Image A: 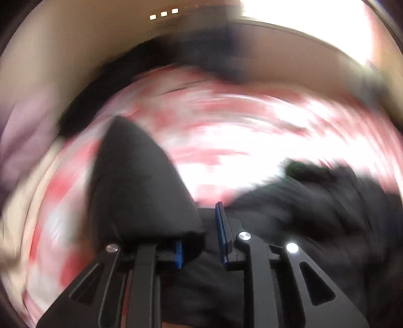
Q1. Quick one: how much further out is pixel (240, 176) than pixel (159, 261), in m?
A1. 0.286

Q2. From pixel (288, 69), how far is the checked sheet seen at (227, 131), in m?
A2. 0.718

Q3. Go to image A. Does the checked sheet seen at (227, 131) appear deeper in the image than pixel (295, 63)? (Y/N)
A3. N

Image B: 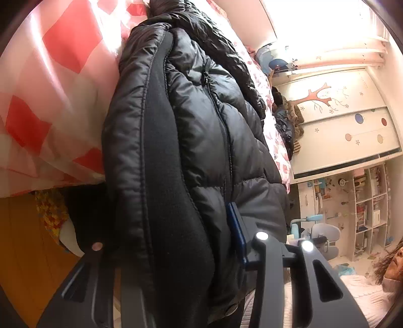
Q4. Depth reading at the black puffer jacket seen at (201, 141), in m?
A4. 0.095

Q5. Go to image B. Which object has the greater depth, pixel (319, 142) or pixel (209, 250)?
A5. pixel (319, 142)

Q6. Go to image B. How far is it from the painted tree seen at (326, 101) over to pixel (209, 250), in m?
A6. 2.088

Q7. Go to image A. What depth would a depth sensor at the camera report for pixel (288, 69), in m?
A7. 0.696

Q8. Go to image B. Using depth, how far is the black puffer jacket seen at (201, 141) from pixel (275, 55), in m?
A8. 1.674

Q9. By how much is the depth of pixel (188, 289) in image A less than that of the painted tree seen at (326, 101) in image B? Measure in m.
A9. 1.121

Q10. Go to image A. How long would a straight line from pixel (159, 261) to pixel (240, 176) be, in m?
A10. 0.309

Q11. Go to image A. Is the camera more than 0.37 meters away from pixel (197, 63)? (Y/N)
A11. Y

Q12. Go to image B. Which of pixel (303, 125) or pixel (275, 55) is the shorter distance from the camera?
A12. pixel (275, 55)

